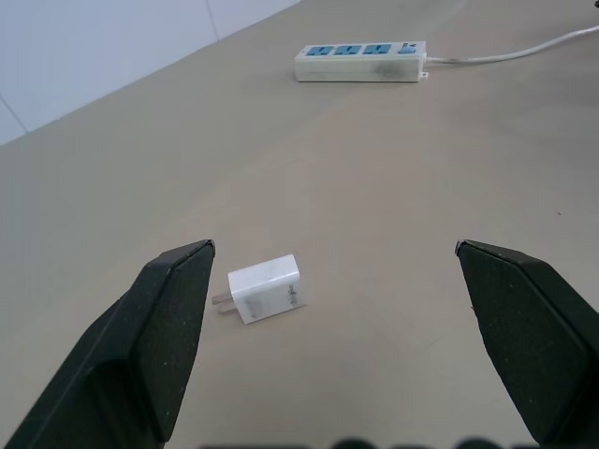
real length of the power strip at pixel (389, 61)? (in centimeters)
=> 16.1 centimeters
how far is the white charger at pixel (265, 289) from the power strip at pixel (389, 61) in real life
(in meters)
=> 0.346 meters
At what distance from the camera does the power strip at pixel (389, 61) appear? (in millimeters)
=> 436 millimeters
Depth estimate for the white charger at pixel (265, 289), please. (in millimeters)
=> 215 millimeters
